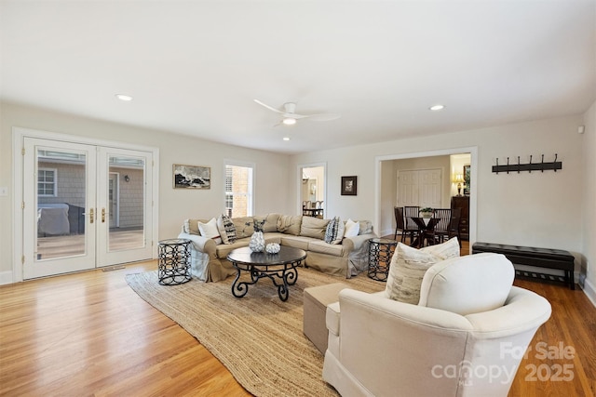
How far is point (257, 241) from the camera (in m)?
3.46
